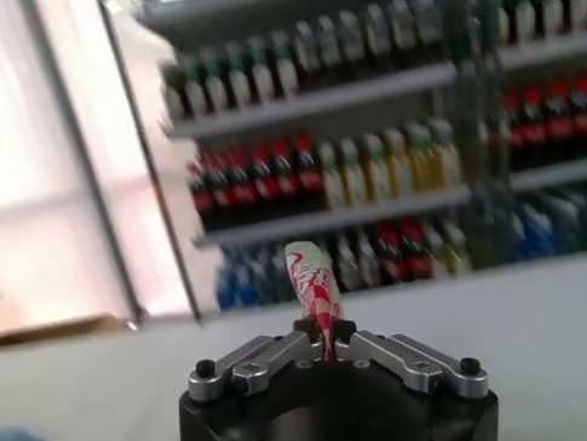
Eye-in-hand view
> Which is closer to the camera if you compare the spot at pixel (277, 69) and the spot at pixel (91, 207)? Reply in plain English.
Comparing the spot at pixel (277, 69) with the spot at pixel (91, 207), the nearer to the camera is the spot at pixel (277, 69).
> camera to the spot at pixel (45, 22) distance pls
Round it. Reply in plain English.
The spot at pixel (45, 22) is at a depth of 174 cm.
> How far is the spot at pixel (32, 350) located from the spot at pixel (177, 135)? Round it. Reply in plain English.
The spot at pixel (32, 350) and the spot at pixel (177, 135) are 78 cm apart.
> 30 cm: is the spot at pixel (32, 350) farther than that from the camera? Return a boolean.
true
> the depth at the spot at pixel (177, 135)? Round it. Reply in plain English.
The distance from the camera to the spot at pixel (177, 135) comes out to 124 cm.
> Depth estimate for the spot at pixel (80, 281), please. Round it. Reply in plain English.
From where the picture was taken, the spot at pixel (80, 281) is about 208 cm away.
> How much distance separates the camera from the spot at pixel (153, 18)? Round it. Reply in plain English.
The spot at pixel (153, 18) appears at a camera distance of 118 cm.
> Determine the distance from the spot at pixel (45, 22) to the spot at pixel (277, 69). Round it. Reply in plain English.
Between the spot at pixel (45, 22) and the spot at pixel (277, 69), the distance is 123 cm.
